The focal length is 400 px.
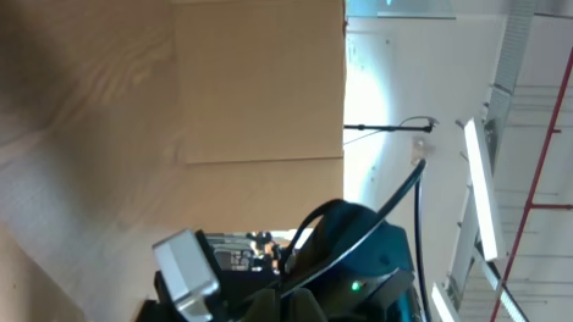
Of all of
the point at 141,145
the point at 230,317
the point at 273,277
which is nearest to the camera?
the point at 230,317

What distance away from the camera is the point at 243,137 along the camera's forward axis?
38.65 inches

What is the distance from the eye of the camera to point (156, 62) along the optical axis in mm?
768

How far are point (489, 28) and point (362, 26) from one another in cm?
109.9

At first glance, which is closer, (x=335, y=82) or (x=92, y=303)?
(x=92, y=303)

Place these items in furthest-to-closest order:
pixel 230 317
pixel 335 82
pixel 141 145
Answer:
pixel 335 82, pixel 141 145, pixel 230 317

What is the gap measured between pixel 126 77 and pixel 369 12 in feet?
10.50

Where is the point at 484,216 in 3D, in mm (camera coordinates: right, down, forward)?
(1657, 466, 3315)

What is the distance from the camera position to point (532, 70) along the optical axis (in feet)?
10.44

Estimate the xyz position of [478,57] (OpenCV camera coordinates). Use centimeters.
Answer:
(170.8, -91.9, 355.0)

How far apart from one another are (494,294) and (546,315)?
0.47 m

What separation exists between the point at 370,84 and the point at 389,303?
11.812 feet

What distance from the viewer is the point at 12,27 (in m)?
0.37

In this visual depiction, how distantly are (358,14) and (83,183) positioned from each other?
3351mm

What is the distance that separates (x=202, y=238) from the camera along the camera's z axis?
0.706 ft

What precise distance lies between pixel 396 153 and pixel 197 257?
3893mm

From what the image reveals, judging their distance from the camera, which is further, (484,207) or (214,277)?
(484,207)

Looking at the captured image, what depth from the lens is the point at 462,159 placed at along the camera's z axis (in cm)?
389.8

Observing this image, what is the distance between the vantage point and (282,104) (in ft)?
3.11

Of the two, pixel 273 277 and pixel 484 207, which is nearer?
pixel 273 277

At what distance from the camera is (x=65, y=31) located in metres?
0.45

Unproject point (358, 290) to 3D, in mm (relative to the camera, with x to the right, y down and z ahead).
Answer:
(43, 77, 235)

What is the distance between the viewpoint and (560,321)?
375.6cm
